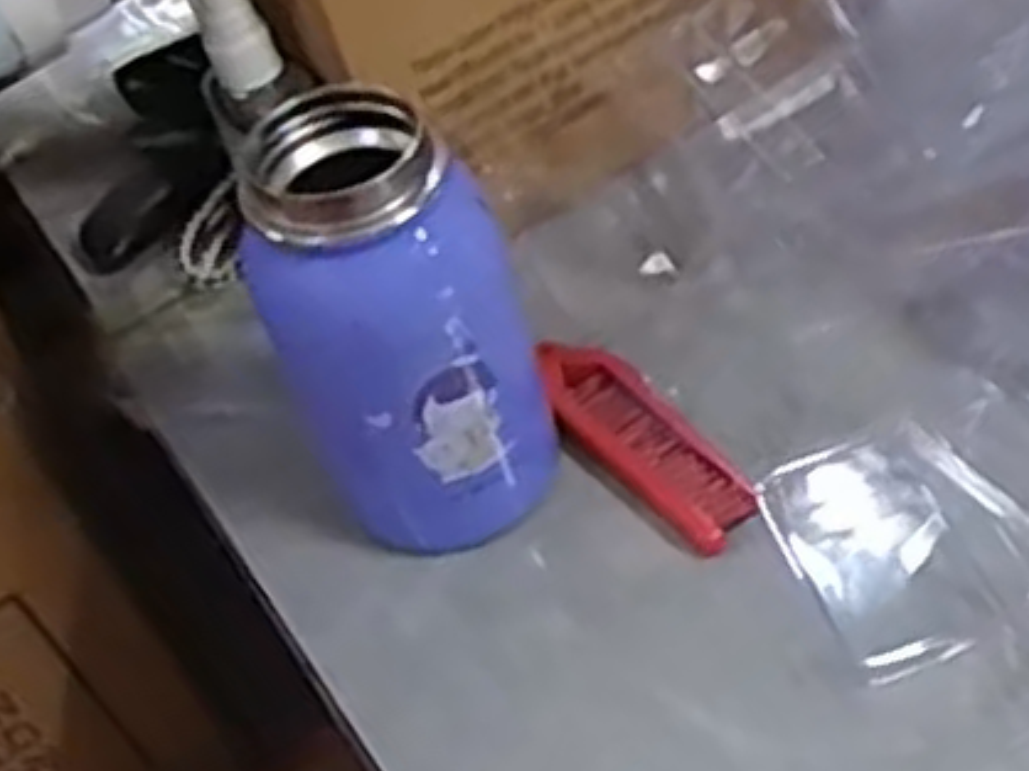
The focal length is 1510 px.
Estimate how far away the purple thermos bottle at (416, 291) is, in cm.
46.2
